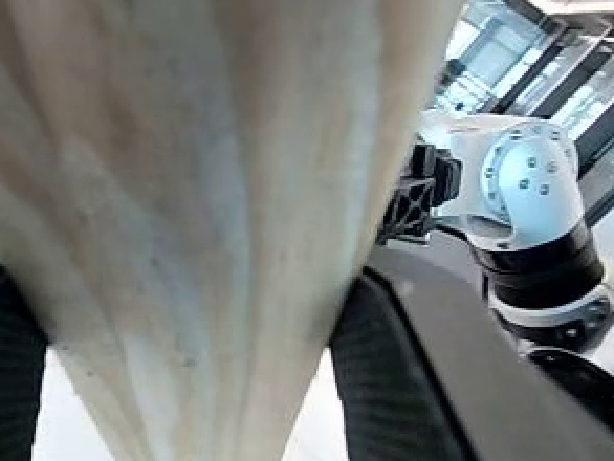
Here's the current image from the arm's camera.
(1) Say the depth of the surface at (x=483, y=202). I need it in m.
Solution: 0.406 m
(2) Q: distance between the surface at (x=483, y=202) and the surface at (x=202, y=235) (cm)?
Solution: 36.1 cm
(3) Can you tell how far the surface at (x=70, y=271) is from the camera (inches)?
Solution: 2.7 in
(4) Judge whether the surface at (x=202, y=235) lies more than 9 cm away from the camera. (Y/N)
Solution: N
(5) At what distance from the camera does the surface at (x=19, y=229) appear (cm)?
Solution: 6.3 cm
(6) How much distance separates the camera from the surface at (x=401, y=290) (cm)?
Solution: 7.6 cm
